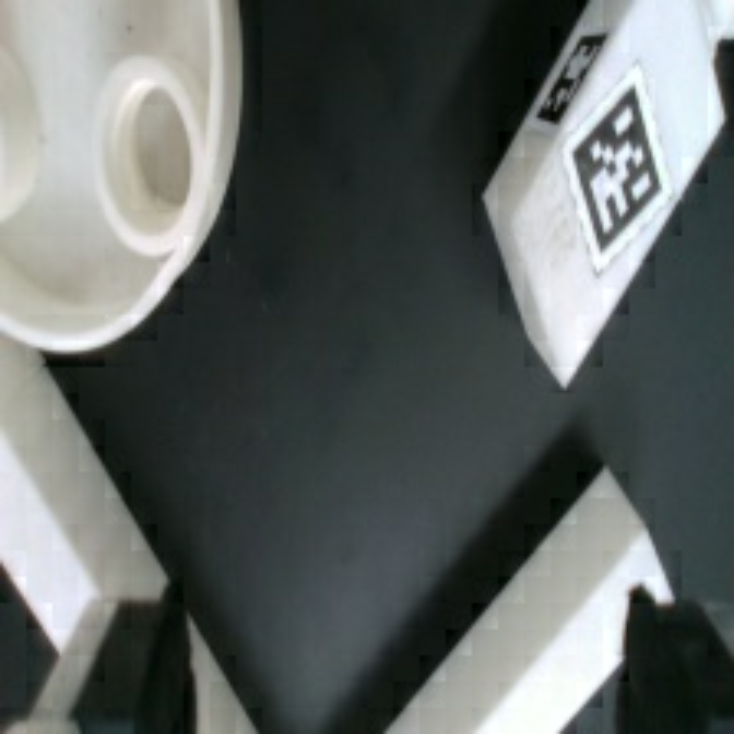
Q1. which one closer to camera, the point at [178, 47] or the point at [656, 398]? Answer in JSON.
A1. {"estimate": "point at [178, 47]"}

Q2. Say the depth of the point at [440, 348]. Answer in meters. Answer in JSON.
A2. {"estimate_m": 0.196}

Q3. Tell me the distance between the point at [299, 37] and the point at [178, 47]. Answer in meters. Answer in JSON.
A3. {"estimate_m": 0.039}

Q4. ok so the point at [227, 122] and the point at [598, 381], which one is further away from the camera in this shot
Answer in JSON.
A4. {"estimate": "point at [598, 381]"}

